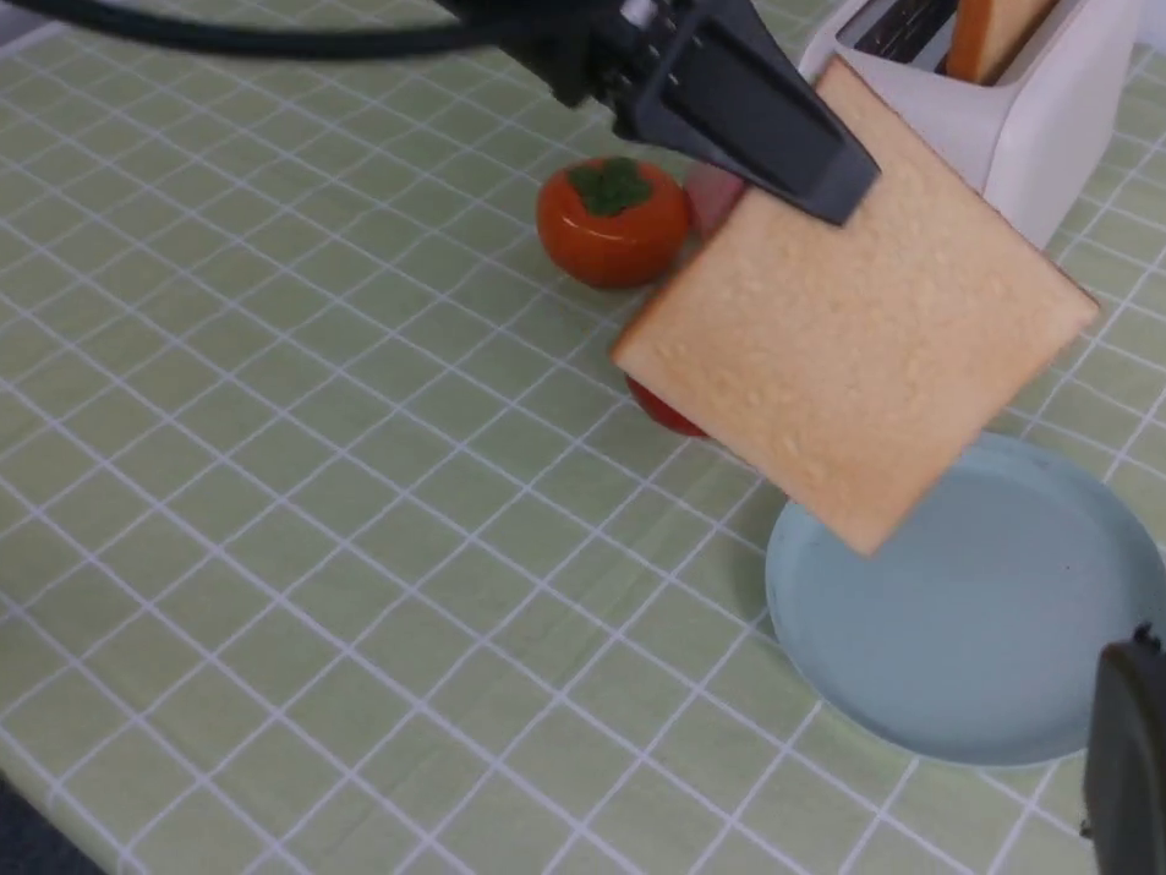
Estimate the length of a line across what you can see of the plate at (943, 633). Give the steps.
True size ≈ 18.2 cm
Opposite edges: (801, 674), (1157, 548)
Apparent size = √((1157 − 801)² + (674 − 548)²) = 378 px
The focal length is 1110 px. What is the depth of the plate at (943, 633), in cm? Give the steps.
Depth = focal length × true size / apparent size = 1110 × 18.2 / 378 = 53.4 cm
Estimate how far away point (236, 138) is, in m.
0.816
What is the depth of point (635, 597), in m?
0.541
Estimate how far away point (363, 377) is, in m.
0.649
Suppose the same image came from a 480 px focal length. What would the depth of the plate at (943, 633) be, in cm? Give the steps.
Depth = focal length × true size / apparent size = 480 × 18.2 / 378 = 23.1 cm
